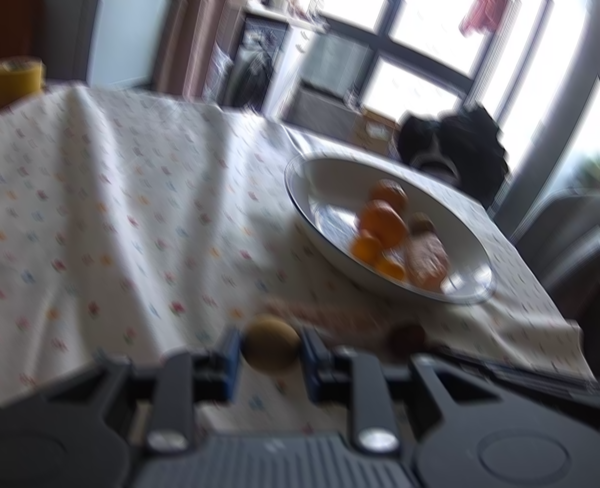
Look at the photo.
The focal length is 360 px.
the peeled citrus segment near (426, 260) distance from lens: 298 millimetres
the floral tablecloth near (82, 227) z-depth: 208 millimetres
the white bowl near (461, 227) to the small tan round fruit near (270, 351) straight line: 293 millimetres
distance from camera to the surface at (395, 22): 2296 millimetres
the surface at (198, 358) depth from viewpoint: 97 millimetres
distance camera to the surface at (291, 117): 2822 millimetres
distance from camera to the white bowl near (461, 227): 352 millimetres
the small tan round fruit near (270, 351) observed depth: 129 millimetres
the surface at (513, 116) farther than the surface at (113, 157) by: 1275 millimetres
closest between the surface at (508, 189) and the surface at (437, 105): the surface at (508, 189)
